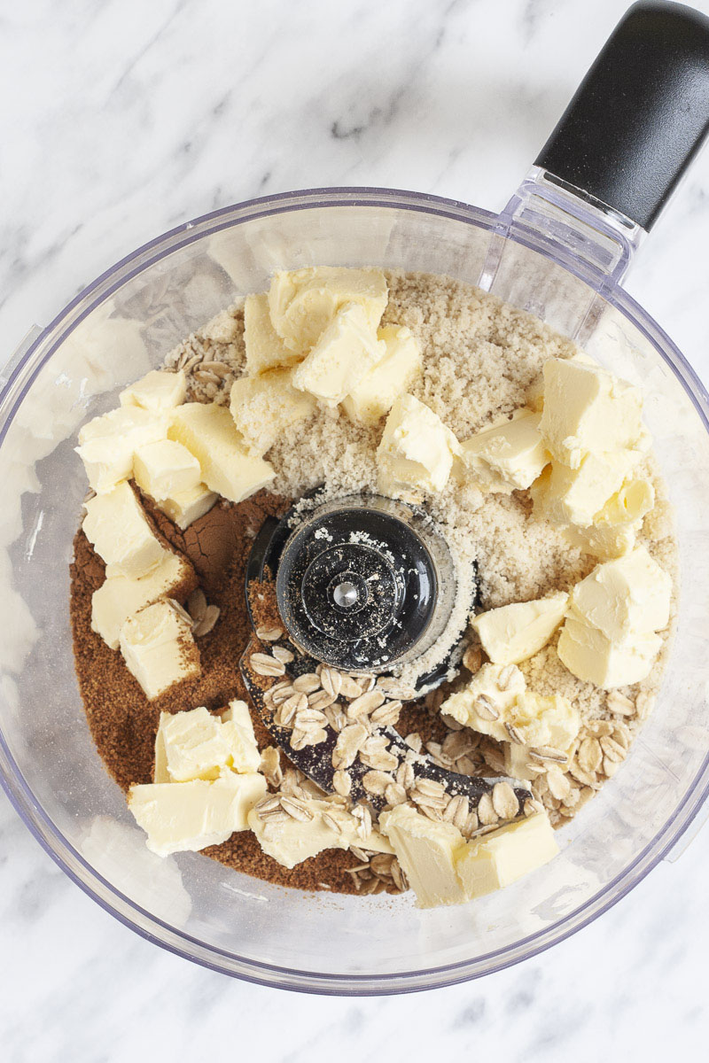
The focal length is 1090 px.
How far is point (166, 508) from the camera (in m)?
0.304
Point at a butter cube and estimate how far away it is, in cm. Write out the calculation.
Pixel: (312, 834)
Edges: (254, 834), (379, 833)
Span in the image = √((379 - 254)² + (834 - 833)²) = 125 px
Actual span ≈ 3.4 cm
Depth = focal length · actual span / span in the image = 1090 · 3.4 / 125 = 29.6 cm
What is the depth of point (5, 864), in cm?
34.2
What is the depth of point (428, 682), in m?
0.310
